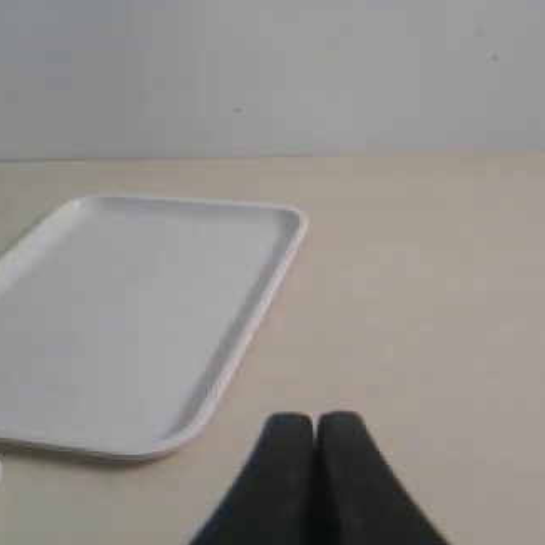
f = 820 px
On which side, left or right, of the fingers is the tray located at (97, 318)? Left
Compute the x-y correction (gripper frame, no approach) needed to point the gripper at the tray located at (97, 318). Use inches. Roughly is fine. Left: 5 in and down: 6 in
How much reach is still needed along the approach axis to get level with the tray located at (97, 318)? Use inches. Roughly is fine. 14 in
